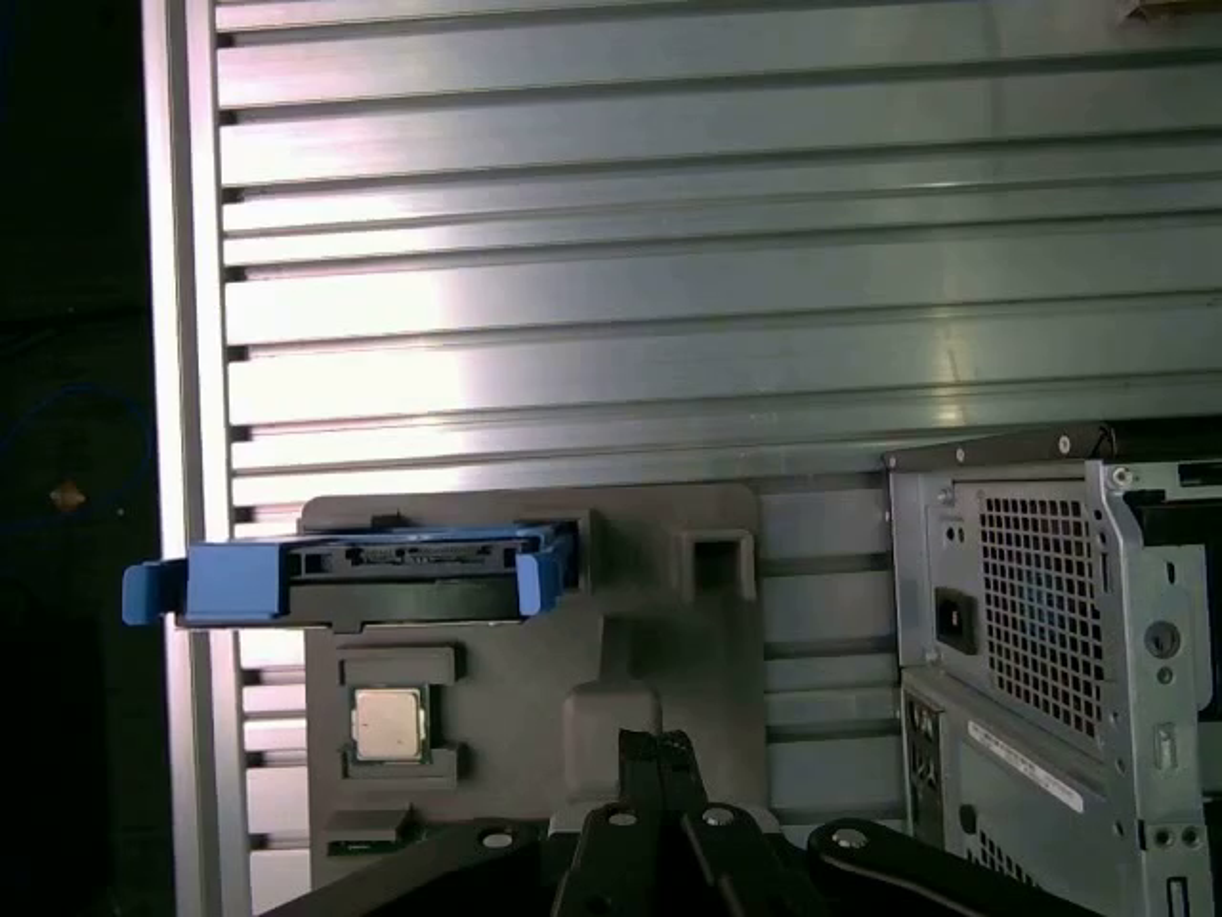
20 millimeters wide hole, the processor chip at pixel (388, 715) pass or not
no

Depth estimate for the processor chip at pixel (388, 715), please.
About 345 millimeters.

